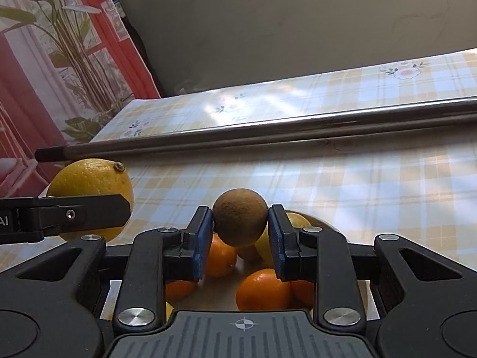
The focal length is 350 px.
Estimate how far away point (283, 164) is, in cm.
38.8
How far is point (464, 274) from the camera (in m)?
0.063
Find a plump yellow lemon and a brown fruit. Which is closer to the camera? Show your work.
Plump yellow lemon: pixel (93, 176), depth ~ 19.6 cm
Brown fruit: pixel (241, 211), depth ~ 13.3 cm
Compare the depths: 13.3 < 19.6
Answer: brown fruit
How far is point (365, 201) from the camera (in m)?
0.295
